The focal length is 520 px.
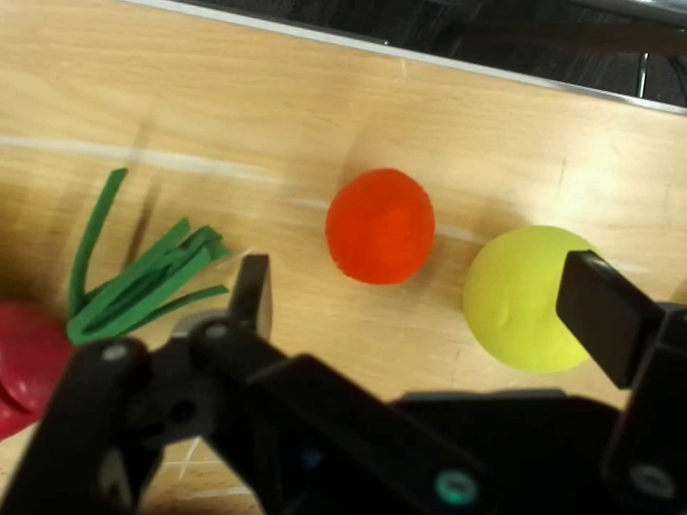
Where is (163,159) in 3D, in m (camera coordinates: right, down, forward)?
(-0.076, -0.041, 0.220)

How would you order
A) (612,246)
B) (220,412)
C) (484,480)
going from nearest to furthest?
(484,480)
(220,412)
(612,246)

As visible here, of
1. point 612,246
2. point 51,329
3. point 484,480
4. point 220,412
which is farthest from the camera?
point 612,246

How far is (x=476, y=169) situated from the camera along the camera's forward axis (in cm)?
23.6

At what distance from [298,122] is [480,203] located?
0.090m

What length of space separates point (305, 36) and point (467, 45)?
33.30 inches

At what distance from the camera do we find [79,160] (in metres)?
0.217

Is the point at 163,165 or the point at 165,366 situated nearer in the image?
the point at 165,366

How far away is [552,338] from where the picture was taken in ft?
0.659

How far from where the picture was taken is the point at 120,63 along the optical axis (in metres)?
0.210

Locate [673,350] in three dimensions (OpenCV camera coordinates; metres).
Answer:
(0.060, 0.017, 0.097)

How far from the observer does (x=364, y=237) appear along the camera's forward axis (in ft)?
0.673

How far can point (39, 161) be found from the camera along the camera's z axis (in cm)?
21.5

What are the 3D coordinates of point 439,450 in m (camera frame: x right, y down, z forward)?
(0.013, 0.027, 0.073)

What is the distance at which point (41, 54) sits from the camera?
0.676 ft

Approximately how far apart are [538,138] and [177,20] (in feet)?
0.528

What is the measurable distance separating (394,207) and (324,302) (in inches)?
2.46

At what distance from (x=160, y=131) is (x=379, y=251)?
0.104m

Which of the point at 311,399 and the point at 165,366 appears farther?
the point at 165,366

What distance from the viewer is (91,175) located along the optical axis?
0.219 m

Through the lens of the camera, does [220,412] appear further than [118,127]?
No

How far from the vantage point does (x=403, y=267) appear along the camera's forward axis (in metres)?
0.212

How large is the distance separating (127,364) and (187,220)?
5.14 inches
